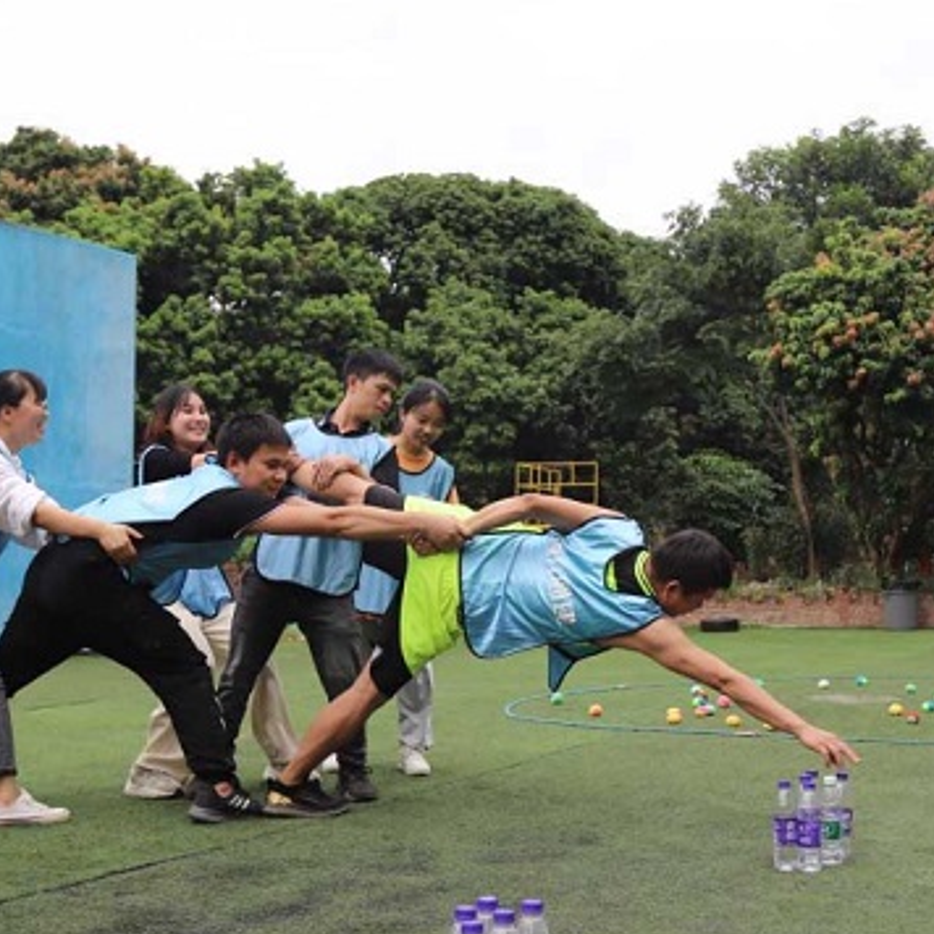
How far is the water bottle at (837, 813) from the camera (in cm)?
490.6
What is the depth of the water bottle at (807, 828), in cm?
478.1
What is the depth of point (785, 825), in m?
4.80
